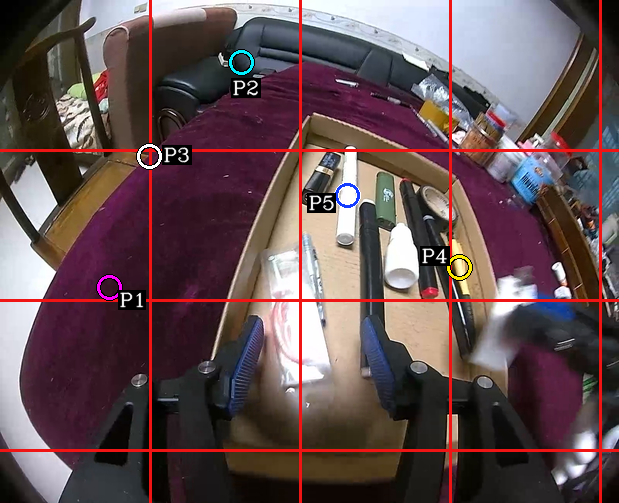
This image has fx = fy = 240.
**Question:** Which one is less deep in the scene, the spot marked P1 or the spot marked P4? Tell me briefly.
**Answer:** Going with the spot marked P1.

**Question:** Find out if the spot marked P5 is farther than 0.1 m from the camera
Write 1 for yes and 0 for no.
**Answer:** 1

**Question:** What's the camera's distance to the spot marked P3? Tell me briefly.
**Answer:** Somewhere near 0.183 m.

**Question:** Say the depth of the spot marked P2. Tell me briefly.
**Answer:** Its depth is about 1.009 m.

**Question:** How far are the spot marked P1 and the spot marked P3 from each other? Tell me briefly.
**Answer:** Just about 0.144 m.

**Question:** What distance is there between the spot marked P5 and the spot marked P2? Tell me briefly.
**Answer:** Estimated: 1.466 m.

